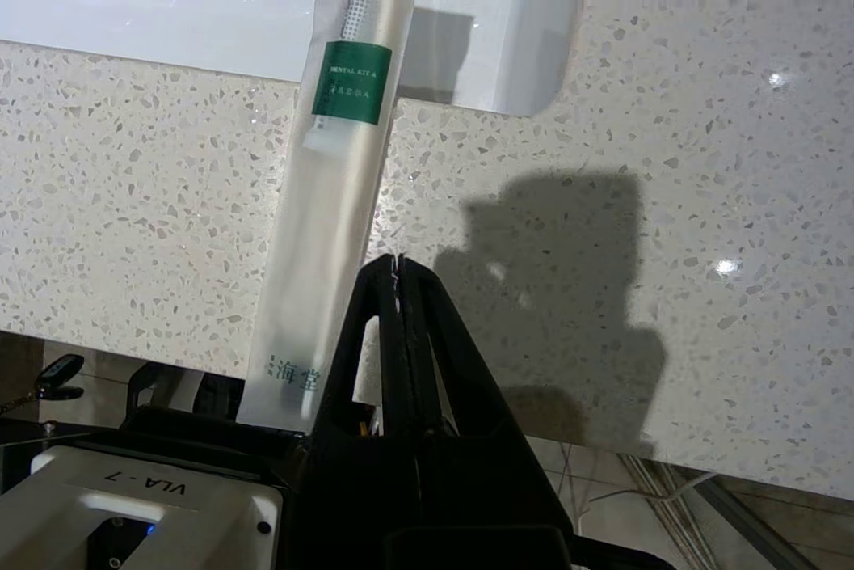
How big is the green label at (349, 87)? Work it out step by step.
Actual size ≈ 2.8 cm
Opposite edges: (344, 117), (359, 43)
Size in the image = sqrt((359 - 344)^2 + (117 - 43)^2) = 76 px
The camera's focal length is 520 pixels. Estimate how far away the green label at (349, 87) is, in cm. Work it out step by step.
Distance from the camera = focal length * actual size / size in the image = 520 * 2.8 / 76 = 19.2 cm
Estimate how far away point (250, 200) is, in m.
0.222
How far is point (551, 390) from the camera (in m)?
0.218
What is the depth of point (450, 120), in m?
0.209
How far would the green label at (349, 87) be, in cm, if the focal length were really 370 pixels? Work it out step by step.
Distance from the camera = focal length * actual size / size in the image = 370 * 2.8 / 76 = 13.6 cm
